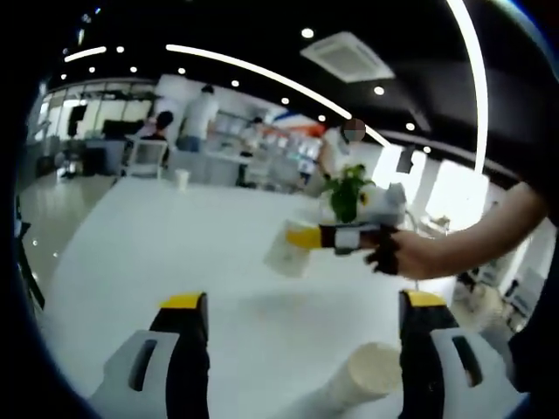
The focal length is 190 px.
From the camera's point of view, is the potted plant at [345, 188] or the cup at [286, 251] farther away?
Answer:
The potted plant.
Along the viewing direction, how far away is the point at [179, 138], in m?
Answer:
Around 1.9 m.
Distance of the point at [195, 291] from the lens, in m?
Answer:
Around 0.3 m.
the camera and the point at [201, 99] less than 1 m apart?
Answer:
No.
